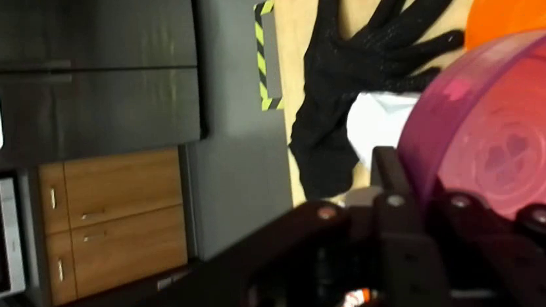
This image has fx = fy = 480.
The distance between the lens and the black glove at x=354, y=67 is 0.5 m.
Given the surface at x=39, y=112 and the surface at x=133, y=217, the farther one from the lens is the surface at x=133, y=217.
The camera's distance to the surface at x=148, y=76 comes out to 2.6 m.
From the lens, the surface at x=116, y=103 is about 2.5 m away.
